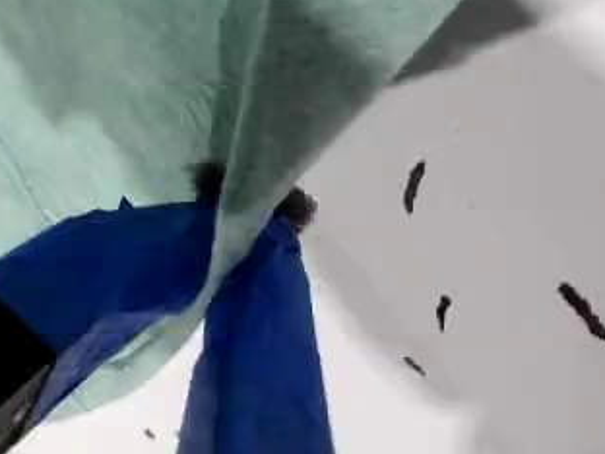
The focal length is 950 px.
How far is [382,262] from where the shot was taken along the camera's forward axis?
171 millimetres

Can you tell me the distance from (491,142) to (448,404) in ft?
0.214

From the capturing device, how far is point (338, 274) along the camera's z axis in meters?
0.175

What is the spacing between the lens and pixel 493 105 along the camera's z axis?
0.476 feet

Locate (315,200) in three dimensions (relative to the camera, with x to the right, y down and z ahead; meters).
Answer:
(0.002, -0.004, 0.164)

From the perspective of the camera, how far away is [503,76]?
0.464 feet

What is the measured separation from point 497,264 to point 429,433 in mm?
51

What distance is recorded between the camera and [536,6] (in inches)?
5.25

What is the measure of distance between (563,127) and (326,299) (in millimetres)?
56

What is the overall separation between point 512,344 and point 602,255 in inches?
1.04

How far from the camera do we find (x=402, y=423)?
0.200 metres

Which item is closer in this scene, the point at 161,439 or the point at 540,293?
the point at 540,293

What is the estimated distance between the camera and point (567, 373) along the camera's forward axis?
0.590 ft

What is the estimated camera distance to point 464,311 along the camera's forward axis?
0.573 feet

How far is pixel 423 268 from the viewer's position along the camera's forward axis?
6.68 inches

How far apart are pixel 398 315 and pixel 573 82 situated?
57mm

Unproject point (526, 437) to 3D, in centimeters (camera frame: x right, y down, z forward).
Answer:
(4.5, 4.2, 19.4)

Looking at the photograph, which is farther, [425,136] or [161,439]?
[161,439]

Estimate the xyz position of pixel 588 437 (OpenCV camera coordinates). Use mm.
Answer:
(56, 41, 191)

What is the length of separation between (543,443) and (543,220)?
5.9 centimetres

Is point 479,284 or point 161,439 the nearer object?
point 479,284
